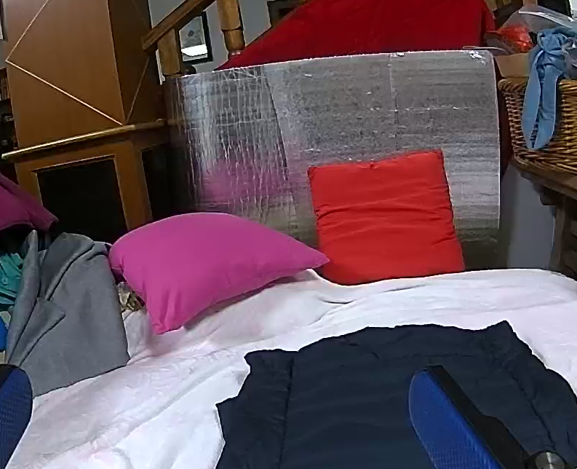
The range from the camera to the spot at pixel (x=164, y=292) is 82.1 cm.
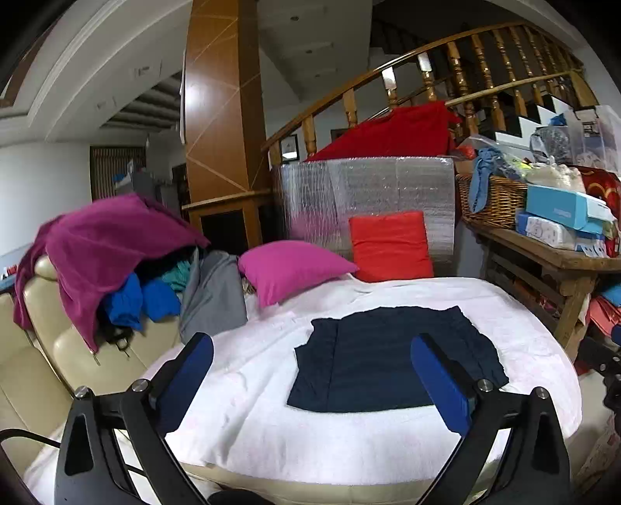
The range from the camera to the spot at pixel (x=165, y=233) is 76.1 cm.
